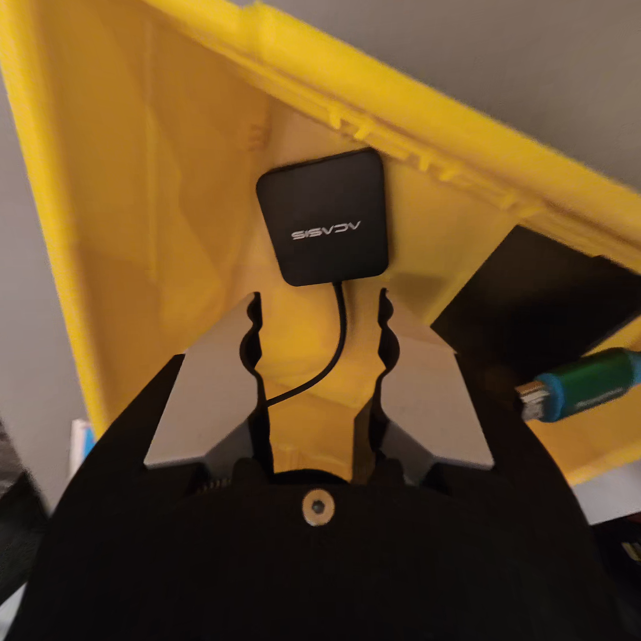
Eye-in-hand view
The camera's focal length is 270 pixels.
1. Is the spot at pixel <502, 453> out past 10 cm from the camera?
No
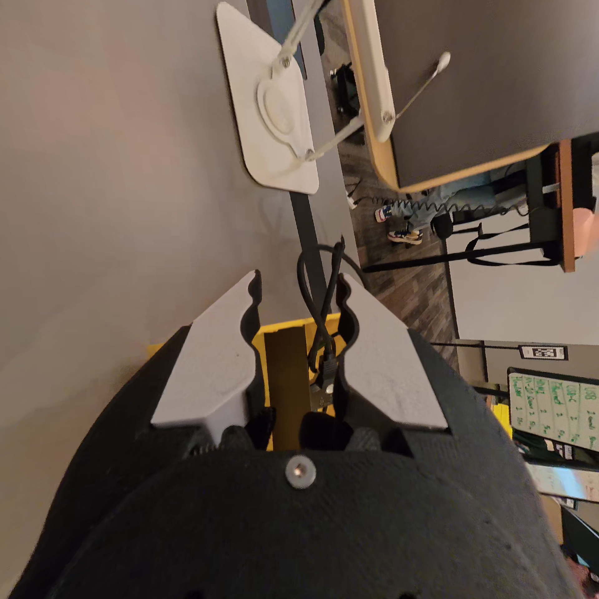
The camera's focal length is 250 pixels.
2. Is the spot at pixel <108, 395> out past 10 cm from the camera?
Yes
